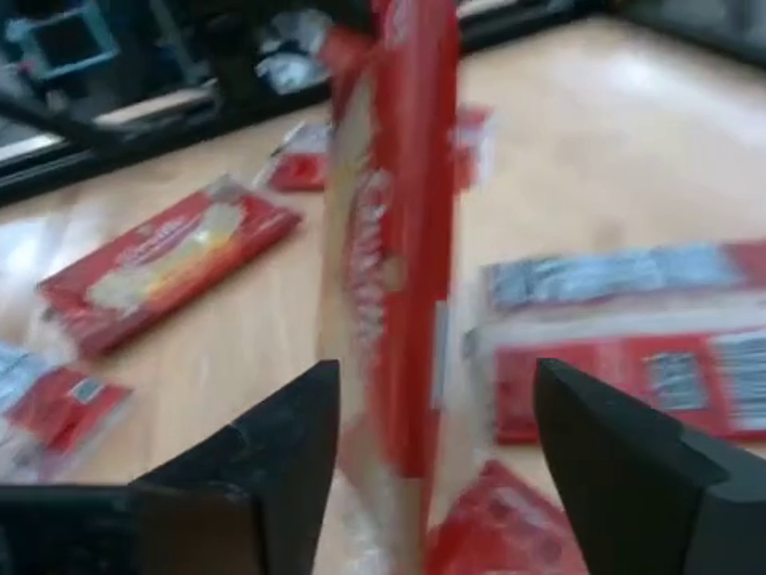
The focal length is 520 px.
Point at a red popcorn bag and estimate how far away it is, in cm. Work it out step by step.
Position in the image: (118, 289)
Opposite edges: (60, 325), (275, 199)
Size in the image = √((275 − 60)² + (325 − 199)²) = 249 px
Real size ≈ 15.0 cm
Distance from the camera = focal length × real size ÷ size in the image = 520 × 15.0 ÷ 249 = 31.3 cm
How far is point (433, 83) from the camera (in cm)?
11.9
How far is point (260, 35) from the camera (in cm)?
46.7
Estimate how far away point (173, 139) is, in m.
0.478
